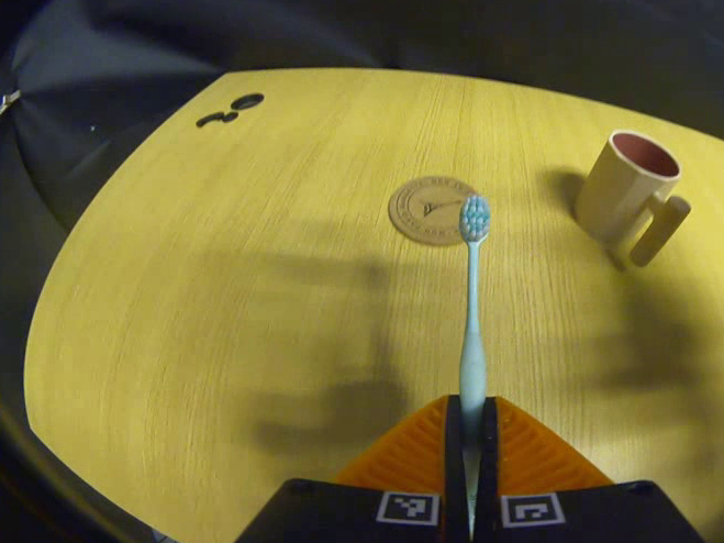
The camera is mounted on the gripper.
Where along the depth axis is the round brown coaster at x=432, y=209, counting from the camera, in centimetres? A rough figure will do. Digits only.
=> 32
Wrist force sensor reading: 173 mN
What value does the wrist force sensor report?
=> 173 mN
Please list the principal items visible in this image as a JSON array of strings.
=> ["toothbrush", "mug", "round coaster", "small black objects", "wooden table", "gripper"]
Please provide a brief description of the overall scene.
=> A gripper with orange and black fingers holds a pale blue toothbrush upright in view above a wooden table. A round brown coaster and a beige mug with a reddish interior rest on the table, and small black objects lie near its far left edge. The surroundings beyond the table are dark.
How far is the beige cup at x=625, y=191 from me, looking through this camera, in centimetres? A rough figure will do. Digits only.
=> 23
What's the distance to the surface at x=335, y=89 from the camera position, in centimetres? A rough figure will do. Digits only.
=> 48
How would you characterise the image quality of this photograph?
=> The image is somewhat soft and grainy, with a yellowish cast on the table.
Say the depth of the worktop at x=212, y=284. Measure in centimetres. A rough figure will do. Digits only.
=> 30
